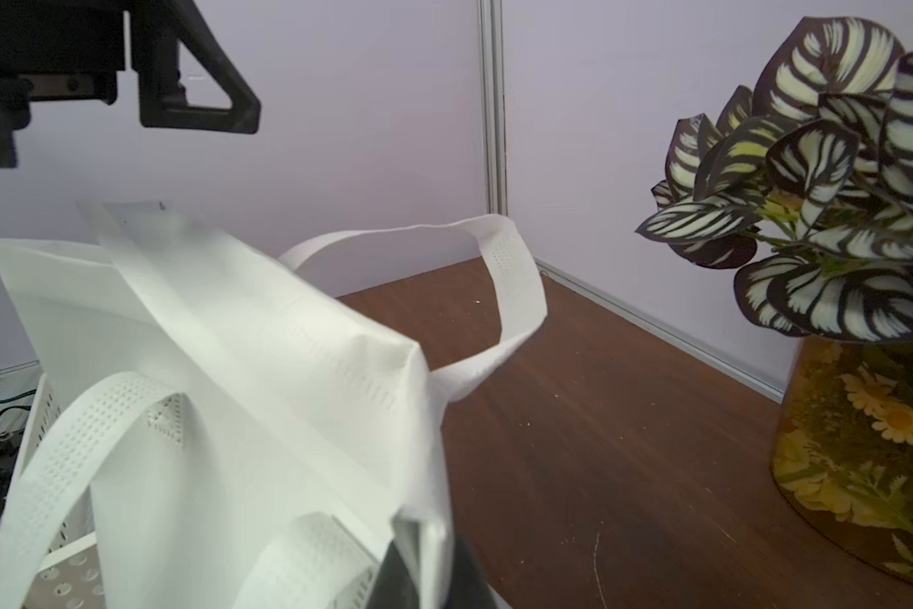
Prompt: Which gripper side, left or right, should face away from the strap at pixel (90, 426) for a sideways push, as the camera sees it?
Response: right

Prompt: Gust hitting the amber vase at pixel (891, 455) on its outward-facing side: would it move right or left in the photo?
Response: left

Prompt: Which side of the amber vase at pixel (891, 455) would I tap, left or right as seen in the image, to move it farther from the strap at pixel (90, 426)?
Response: left

